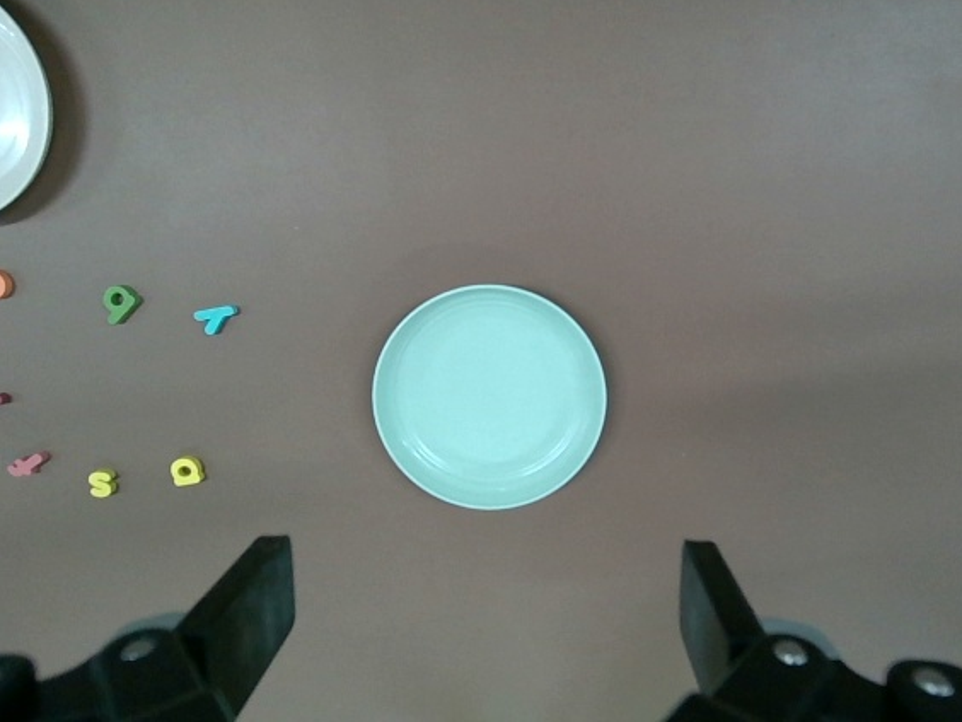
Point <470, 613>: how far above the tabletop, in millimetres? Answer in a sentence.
It's 0 mm up.
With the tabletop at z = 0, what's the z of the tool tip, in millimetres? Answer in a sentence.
I'd estimate 415 mm.
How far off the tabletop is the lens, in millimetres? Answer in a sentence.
The camera is at 567 mm.
